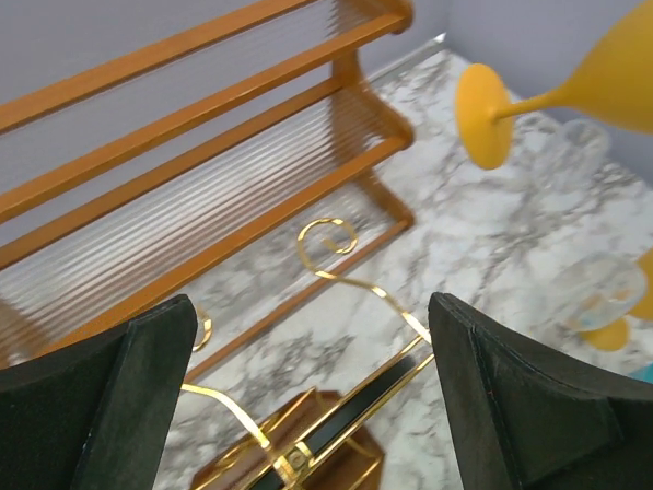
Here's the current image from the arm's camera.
How far does the camera sit from point (570, 149)? [millimeters] Leave out the unit.
=> 527
what is distance between the rack seen at (339, 408) and point (515, 209)
[millimeters] Leave out the unit.
=> 533
quick q: the rack seen at (339, 408) farther from cam than point (333, 233)?
=> No
So how far away from us is point (302, 446) in this picture? [millimeters] Leave out the unit.
=> 225
camera to point (515, 209) distance pls
[millimeters] Leave out the unit.
=> 666
Need the camera-distance difference: point (182, 237) minus point (346, 412). [millimeters] Leave out the unit.
=> 357
